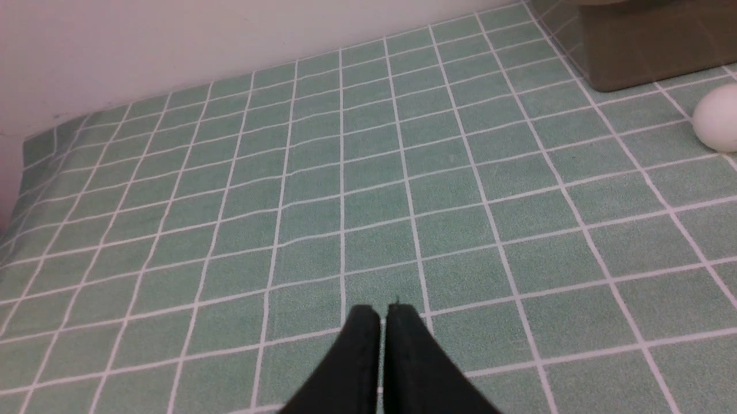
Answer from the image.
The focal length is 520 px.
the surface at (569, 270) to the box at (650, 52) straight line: 7 in
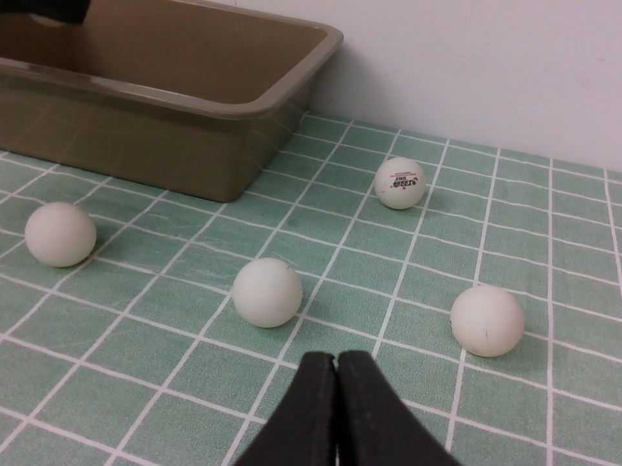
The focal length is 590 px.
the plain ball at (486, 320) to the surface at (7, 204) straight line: 13 in
